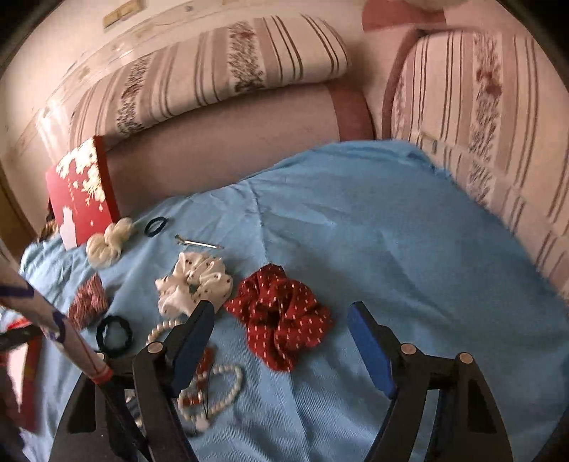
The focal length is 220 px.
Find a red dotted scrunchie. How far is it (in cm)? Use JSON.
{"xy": [281, 320], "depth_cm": 16.5}
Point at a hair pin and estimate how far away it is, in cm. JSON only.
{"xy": [197, 242], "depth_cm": 30.5}
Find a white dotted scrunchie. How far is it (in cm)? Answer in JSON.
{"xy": [194, 281], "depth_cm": 21.7}
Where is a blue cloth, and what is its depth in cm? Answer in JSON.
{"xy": [391, 231], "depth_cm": 24.5}
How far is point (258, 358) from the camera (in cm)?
17.7
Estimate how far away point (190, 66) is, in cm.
31.5
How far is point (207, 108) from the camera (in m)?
0.38
